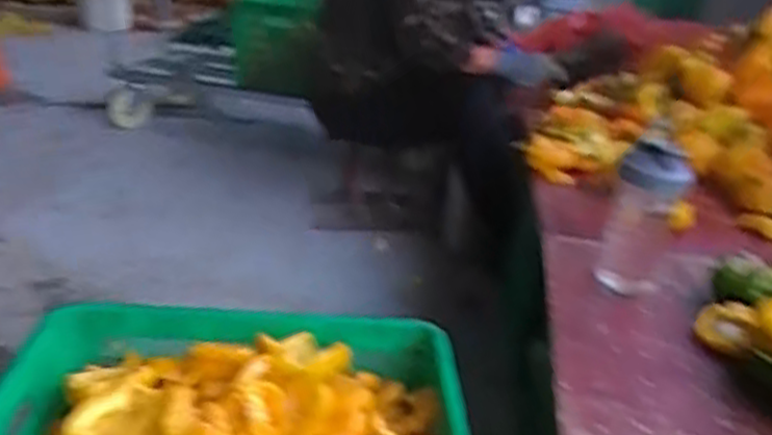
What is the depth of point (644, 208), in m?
1.052
